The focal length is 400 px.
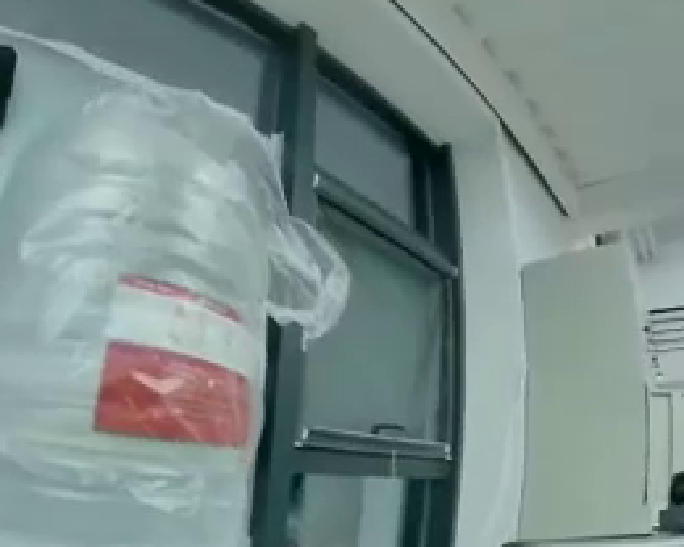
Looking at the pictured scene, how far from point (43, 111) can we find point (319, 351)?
3.217ft

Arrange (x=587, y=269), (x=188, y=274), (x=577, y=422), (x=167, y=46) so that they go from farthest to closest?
(x=587, y=269) → (x=577, y=422) → (x=167, y=46) → (x=188, y=274)

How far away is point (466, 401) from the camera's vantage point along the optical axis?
162.1cm

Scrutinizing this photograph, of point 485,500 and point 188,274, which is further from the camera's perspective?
point 485,500

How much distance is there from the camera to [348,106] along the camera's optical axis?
5.909ft

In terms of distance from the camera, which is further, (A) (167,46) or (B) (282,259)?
(A) (167,46)

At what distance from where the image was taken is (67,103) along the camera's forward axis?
857 millimetres

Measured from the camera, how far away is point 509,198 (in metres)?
1.845

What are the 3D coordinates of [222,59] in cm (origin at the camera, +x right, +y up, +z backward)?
(-36.8, 75.4, -132.7)

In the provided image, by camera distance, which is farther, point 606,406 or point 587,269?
point 587,269

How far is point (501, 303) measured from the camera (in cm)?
168.6

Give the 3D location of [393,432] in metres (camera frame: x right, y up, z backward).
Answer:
(0.189, -0.521, -1.284)

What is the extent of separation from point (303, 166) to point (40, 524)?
1224mm

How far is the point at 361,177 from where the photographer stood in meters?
1.717

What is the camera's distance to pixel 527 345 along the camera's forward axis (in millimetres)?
1548

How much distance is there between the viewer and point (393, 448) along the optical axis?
4.134ft

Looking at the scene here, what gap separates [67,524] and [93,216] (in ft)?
0.605

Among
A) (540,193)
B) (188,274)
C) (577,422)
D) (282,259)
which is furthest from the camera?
(540,193)

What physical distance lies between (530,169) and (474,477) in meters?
1.726

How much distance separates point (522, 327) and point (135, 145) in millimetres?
1606

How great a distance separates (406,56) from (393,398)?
53.92 inches

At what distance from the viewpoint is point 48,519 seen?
0.142m

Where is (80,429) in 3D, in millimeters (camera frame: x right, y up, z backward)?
(-138, -78, -168)
